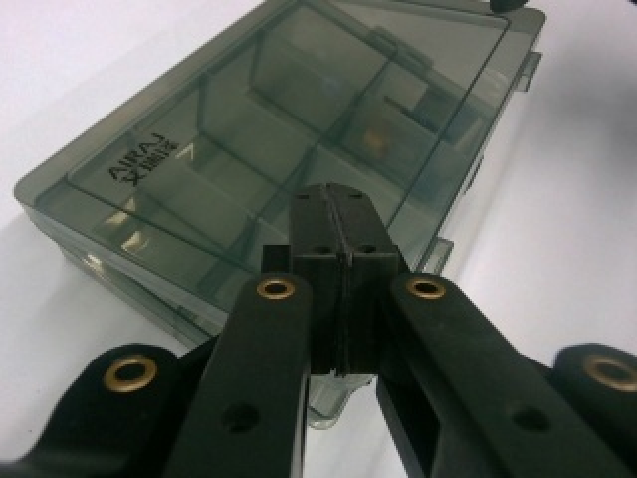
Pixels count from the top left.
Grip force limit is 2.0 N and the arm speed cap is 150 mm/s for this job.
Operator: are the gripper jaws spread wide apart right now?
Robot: No, the jaws are closed together.
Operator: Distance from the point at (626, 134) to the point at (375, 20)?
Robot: roughly 23.5 centimetres
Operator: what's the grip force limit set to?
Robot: 2.0 N
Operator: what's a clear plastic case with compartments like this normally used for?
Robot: Sorting and storing small parts
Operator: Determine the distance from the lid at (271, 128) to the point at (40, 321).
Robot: roughly 13.4 centimetres
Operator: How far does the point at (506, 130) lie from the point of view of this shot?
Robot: roughly 31.1 centimetres
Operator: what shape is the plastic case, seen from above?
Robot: It's a rectangle with rounded corners.
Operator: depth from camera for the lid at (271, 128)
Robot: roughly 21.5 centimetres
